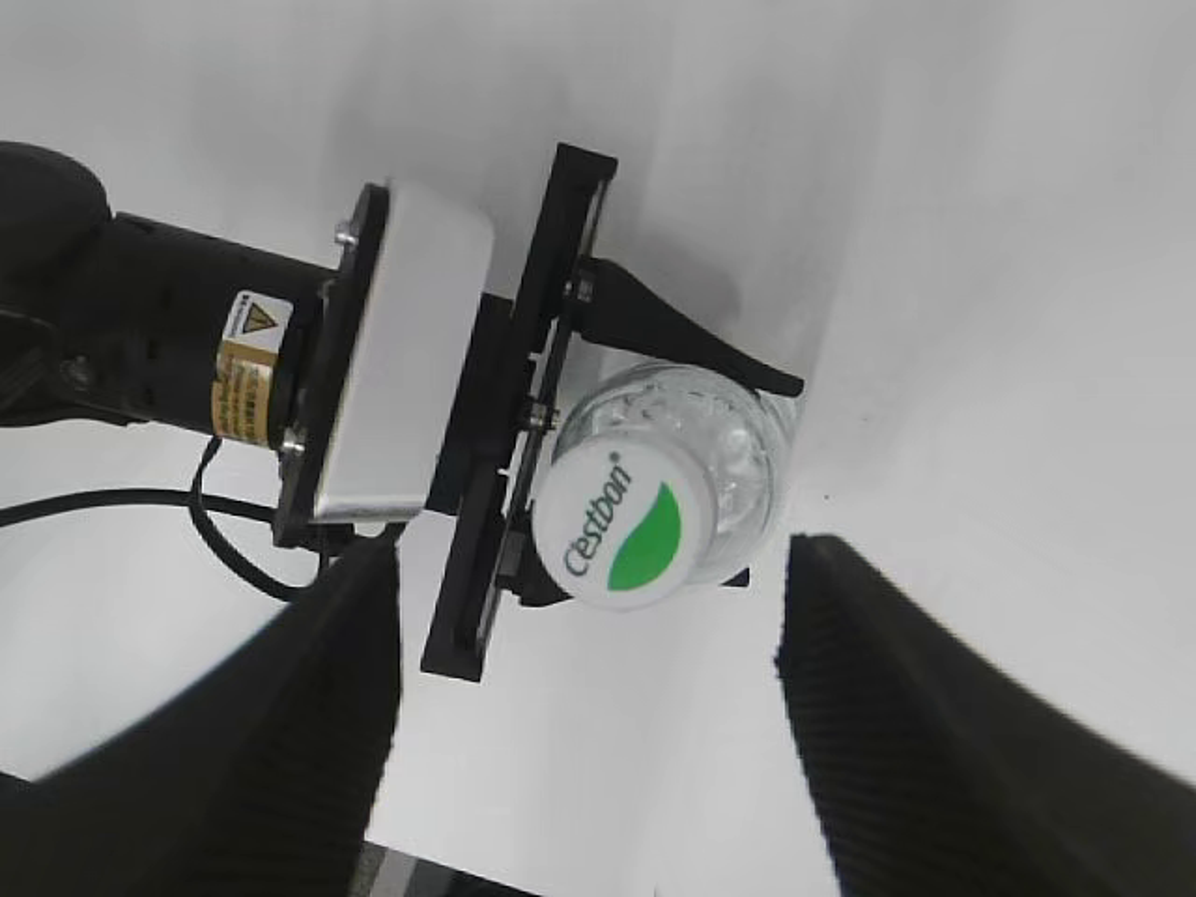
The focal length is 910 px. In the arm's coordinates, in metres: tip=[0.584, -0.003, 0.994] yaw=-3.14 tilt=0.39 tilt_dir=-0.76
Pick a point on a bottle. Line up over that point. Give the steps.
Bottle: at (662, 494)
Spot straight below the gripper: (650, 531)
Error right in the image ≈ 0.001 m
Error up in the image ≈ 0.007 m
Image right, in the arm's axes = (cos(yaw), sin(yaw)) = (cos(-3.14), sin(-3.14)) = (-1.000, -0.002)
Image up, in the arm's axes = (-sin(yaw), cos(yaw)) = (0.002, -1.000)
Move = error right × image right + error up × image up = 0.001 × (-1.000, -0.002) + 0.007 × (0.002, -1.000) = (-0.001, -0.007) m
New position = tip + move = (0.584, -0.003) + (-0.001, -0.007) = (0.583, -0.010) m
Distance to move = √((-0.001)² + (-0.007)²) = 0.007 m
Already lined up (within 0.02 m)? 0.007 < 0.02, so yes
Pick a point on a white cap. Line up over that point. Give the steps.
White cap: at (625, 512)
Spot straight below the gripper: (650, 531)
Error right in the image ≈ -0.005 m
Error up in the image ≈ 0.003 m
Image right, in the arm's axes = (cos(yaw), sin(yaw)) = (cos(-3.14), sin(-3.14)) = (-1.000, -0.002)
Image up, in the arm's axes = (-sin(yaw), cos(yaw)) = (0.002, -1.000)
Move = error right × image right + error up × image up = -0.005 × (-1.000, -0.002) + 0.003 × (0.002, -1.000) = (0.005, -0.003) m
New position = tip + move = (0.584, -0.003) + (0.005, -0.003) = (0.589, -0.006) m
Distance to move = √(0.005² + (-0.003)²) = 0.006 m
Already lined up (within 0.02 m)? 0.006 < 0.02, so yes
